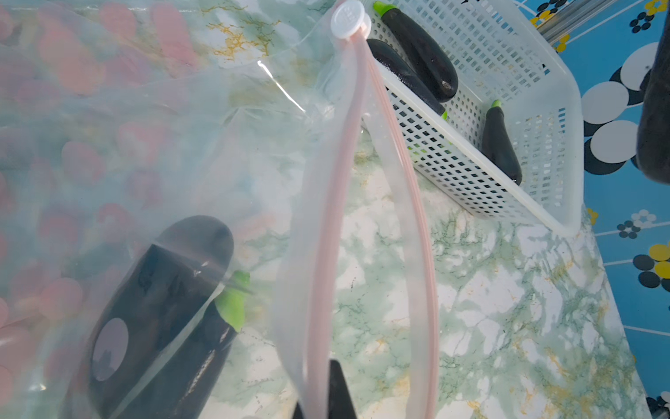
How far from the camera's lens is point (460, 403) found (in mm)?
348

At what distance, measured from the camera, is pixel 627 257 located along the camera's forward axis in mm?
623

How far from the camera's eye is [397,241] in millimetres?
358

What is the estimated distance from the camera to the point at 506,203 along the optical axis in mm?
353

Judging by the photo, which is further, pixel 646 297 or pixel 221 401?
pixel 646 297

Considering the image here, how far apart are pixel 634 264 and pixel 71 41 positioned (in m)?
0.919

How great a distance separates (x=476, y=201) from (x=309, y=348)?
0.355m

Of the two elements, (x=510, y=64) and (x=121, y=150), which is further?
(x=510, y=64)

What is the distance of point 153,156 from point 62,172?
63mm

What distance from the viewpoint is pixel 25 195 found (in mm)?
201

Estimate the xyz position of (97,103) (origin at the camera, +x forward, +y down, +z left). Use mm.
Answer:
(236, -83, 199)

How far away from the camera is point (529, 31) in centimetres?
42.6

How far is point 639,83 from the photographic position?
603 millimetres

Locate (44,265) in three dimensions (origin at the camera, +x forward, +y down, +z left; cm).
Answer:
(19.7, 3.7, 20.4)

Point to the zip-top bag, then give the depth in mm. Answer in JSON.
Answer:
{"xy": [63, 151], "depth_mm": 217}

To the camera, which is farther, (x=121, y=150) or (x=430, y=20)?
(x=430, y=20)

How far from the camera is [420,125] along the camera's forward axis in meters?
0.303

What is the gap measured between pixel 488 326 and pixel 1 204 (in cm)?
50.0
